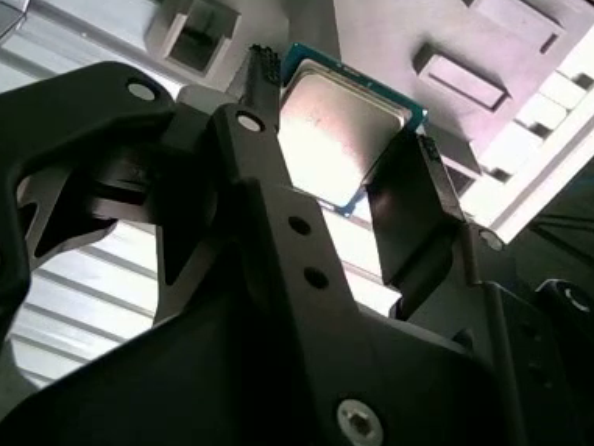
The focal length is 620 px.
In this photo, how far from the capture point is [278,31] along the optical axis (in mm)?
343

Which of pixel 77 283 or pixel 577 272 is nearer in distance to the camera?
pixel 77 283

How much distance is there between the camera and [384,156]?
15.5cm

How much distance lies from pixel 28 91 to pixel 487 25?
303 mm

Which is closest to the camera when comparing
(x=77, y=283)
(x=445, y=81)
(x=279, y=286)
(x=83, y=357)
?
(x=279, y=286)

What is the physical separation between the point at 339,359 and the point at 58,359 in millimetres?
512

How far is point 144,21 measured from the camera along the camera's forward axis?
346mm

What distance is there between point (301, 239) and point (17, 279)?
38 millimetres

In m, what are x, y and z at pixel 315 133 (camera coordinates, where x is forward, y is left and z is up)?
(0.150, -0.005, 0.022)

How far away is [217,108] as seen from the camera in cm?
12.1

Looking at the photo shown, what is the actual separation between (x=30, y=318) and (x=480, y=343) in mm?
474

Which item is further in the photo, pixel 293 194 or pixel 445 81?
pixel 445 81

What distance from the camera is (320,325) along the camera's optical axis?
0.08 m

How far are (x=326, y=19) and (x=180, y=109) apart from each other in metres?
0.18

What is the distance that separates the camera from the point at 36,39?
1.154 feet

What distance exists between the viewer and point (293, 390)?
0.07m

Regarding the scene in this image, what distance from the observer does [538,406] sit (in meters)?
0.08

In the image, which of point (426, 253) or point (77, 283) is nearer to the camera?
point (426, 253)

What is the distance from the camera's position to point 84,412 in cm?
6.3

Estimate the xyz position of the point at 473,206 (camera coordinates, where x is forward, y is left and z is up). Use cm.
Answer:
(43.1, -12.2, 1.2)

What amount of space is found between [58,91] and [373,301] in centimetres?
41.2

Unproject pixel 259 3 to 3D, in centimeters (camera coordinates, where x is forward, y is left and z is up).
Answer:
(33.3, 2.1, 12.2)

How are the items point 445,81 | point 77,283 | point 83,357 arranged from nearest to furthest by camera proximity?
point 445,81
point 77,283
point 83,357
